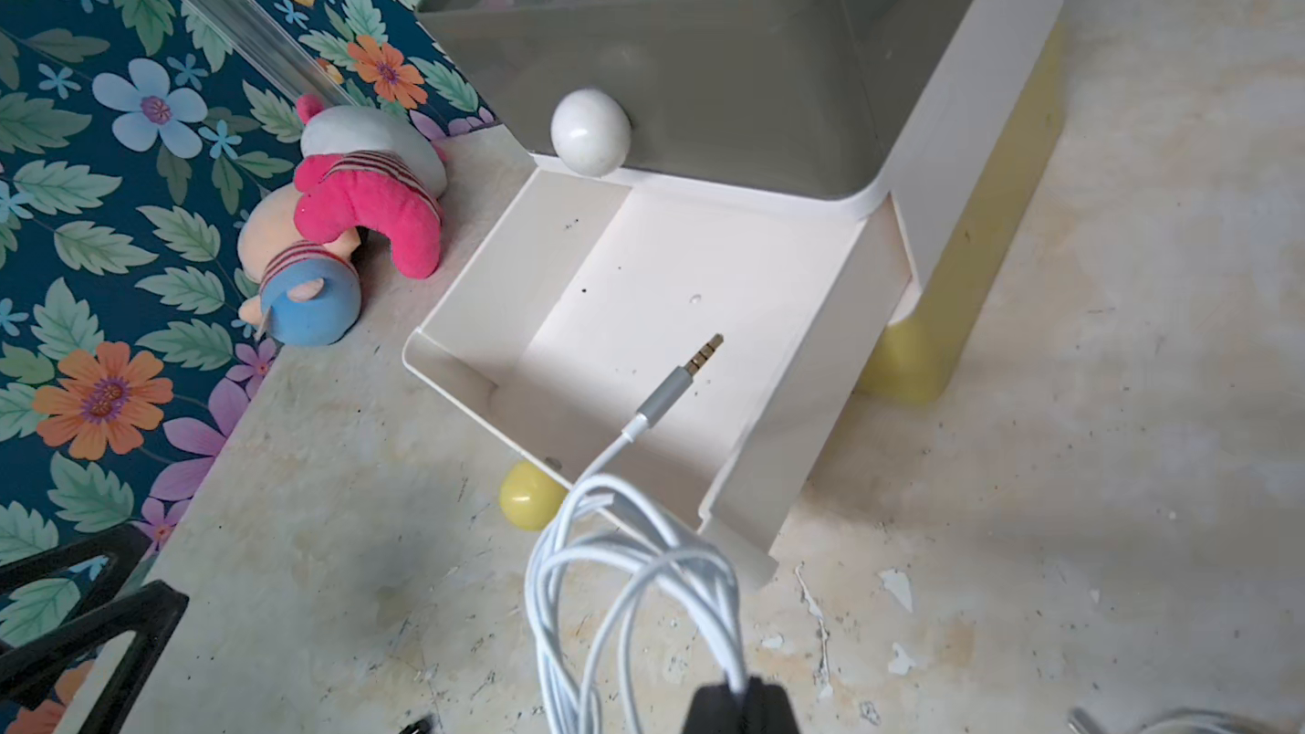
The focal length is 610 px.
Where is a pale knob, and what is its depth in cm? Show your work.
Pixel: (588, 126)
Edges: (550, 132), (630, 132)
Span in the image = 630 - 550 = 80 px
True span ≈ 2.8 cm
Depth = focal length * true span / span in the image = 610 * 2.8 / 80 = 21.4 cm
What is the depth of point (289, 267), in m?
0.553
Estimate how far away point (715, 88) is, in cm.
18.8
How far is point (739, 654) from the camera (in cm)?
9.6
